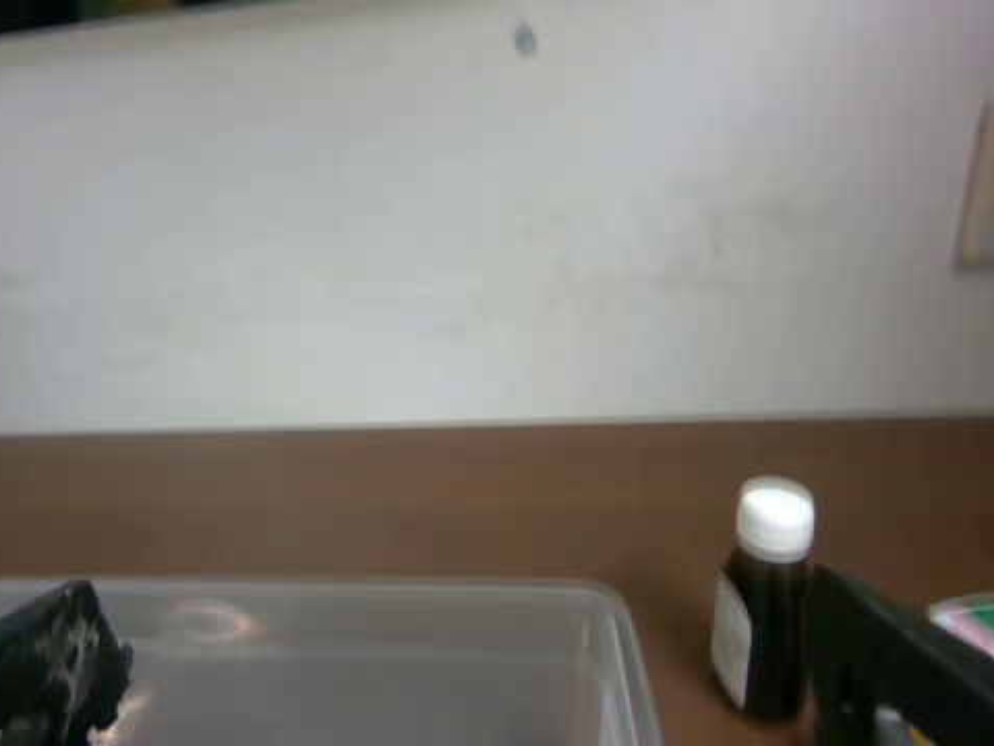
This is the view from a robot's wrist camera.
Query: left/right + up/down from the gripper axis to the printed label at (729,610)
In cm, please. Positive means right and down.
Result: [14.3, 16.5]
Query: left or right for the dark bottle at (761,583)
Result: right
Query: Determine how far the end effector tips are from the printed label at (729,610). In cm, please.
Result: 27.8
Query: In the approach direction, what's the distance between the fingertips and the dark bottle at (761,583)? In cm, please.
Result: 16.2
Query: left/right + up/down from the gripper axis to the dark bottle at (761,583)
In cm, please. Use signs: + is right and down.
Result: [14.9, 14.0]
